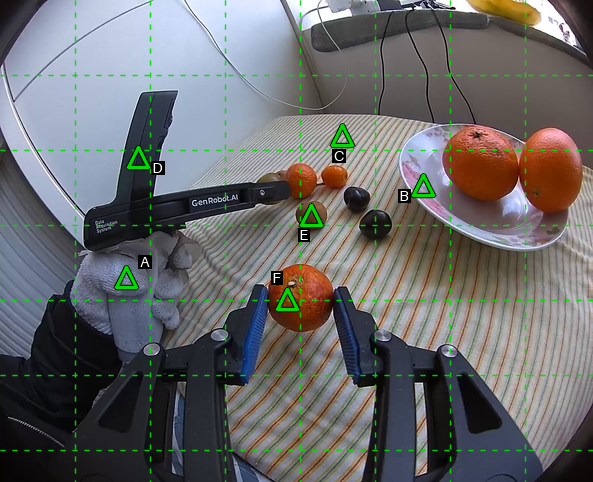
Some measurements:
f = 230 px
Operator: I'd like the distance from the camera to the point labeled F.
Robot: 114 millimeters
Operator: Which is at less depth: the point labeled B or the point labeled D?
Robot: the point labeled D
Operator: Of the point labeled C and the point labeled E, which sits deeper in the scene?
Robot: the point labeled C
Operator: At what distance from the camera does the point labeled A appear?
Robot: 125 millimeters
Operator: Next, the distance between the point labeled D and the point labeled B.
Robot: 218 millimeters
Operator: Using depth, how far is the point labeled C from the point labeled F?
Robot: 282 millimeters
